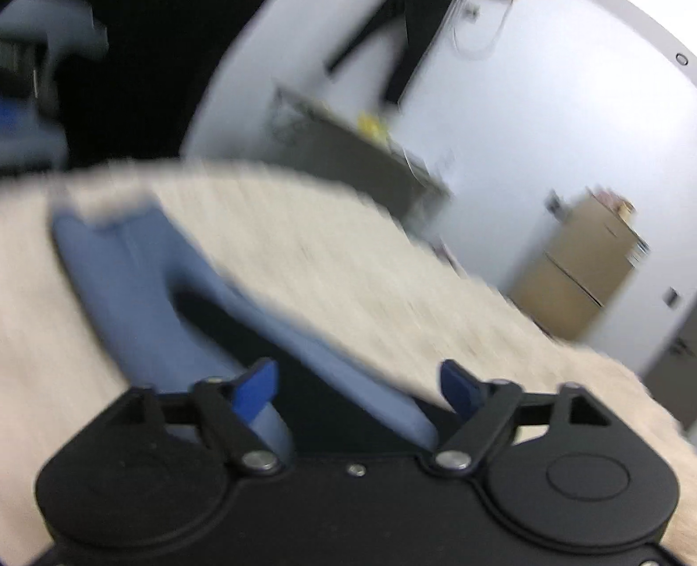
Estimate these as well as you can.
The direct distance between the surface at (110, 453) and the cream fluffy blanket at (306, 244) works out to forty-nine centimetres.
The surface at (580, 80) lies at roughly one hundred twenty-one centimetres from the camera.
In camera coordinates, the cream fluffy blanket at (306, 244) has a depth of fifty-three centimetres.
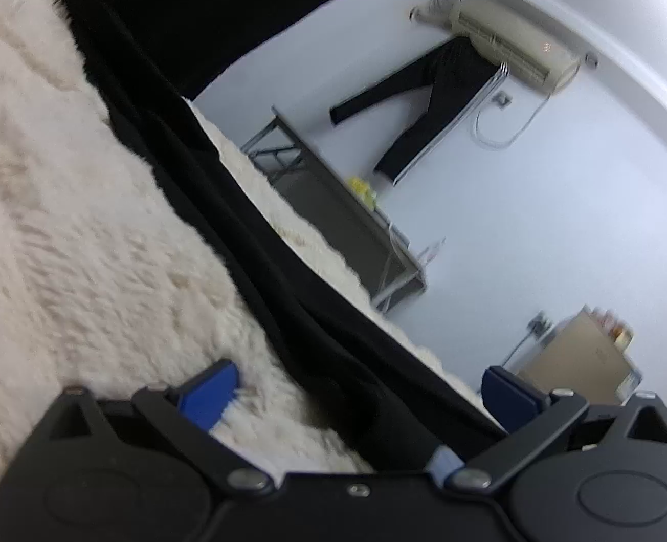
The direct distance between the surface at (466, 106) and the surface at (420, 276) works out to ninety-seven centimetres.
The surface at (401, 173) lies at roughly one hundred eighty-three centimetres from the camera.
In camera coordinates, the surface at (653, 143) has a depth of one hundred fifty-four centimetres.
